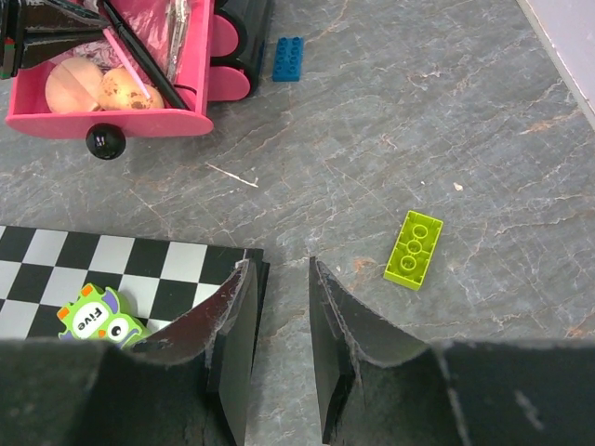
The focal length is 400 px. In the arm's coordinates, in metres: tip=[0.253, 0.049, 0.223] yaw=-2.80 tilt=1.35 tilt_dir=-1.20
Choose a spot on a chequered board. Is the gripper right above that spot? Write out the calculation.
Chequered board: at (16, 271)
Where the gripper would land: (319, 355)
Gap right in the picture ~ -0.278 m
Gap up in the picture ~ 0.074 m
Picture right, in the arm's axes = (cos(yaw), sin(yaw)) = (cos(-2.80), sin(-2.80)) = (-0.942, -0.335)
Picture up, in the arm's axes = (-sin(yaw), cos(yaw)) = (0.335, -0.942)
Move = gap right * picture right + gap up * picture up = -0.278 * (-0.942, -0.335) + 0.074 * (0.335, -0.942) = (0.287, 0.023) m
Goal = tip + move = (0.253, 0.049) + (0.287, 0.023) = (0.540, 0.072) m
Length of the move = sqrt(0.287**2 + 0.023**2) = 0.288 m
Lined up (within 0.02 m)? 0.288 >= 0.02, so no
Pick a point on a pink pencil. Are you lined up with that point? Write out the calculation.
Pink pencil: at (109, 32)
Where the gripper would land: (319, 355)
Gap right in the picture ~ -0.157 m
Gap up in the picture ~ 0.241 m
Picture right, in the arm's axes = (cos(yaw), sin(yaw)) = (cos(-2.80), sin(-2.80)) = (-0.942, -0.335)
Picture up, in the arm's axes = (-sin(yaw), cos(yaw)) = (0.335, -0.942)
Move = gap right * picture right + gap up * picture up = -0.157 * (-0.942, -0.335) + 0.241 * (0.335, -0.942) = (0.229, -0.174) m
Goal = tip + move = (0.253, 0.049) + (0.229, -0.174) = (0.482, -0.125) m
Length of the move = sqrt(0.229**2 + (-0.174)**2) = 0.288 m
Lined up (within 0.02 m)? 0.288 >= 0.02, so no
